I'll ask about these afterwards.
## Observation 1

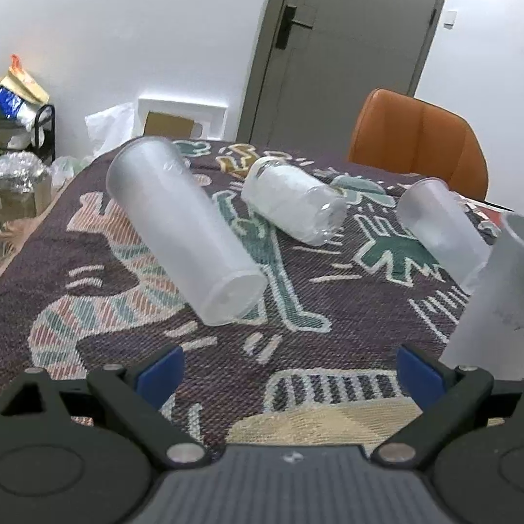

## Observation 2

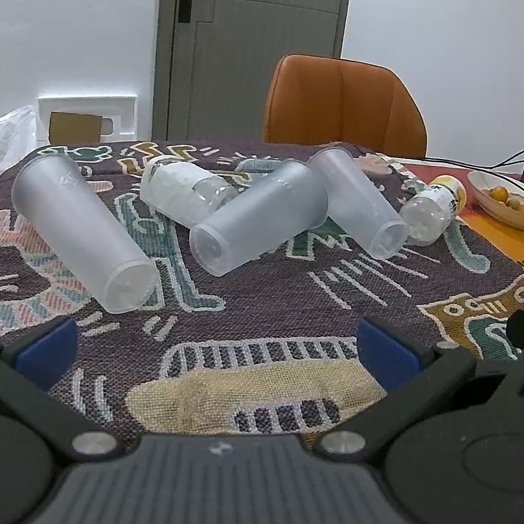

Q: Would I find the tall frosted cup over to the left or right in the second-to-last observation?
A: left
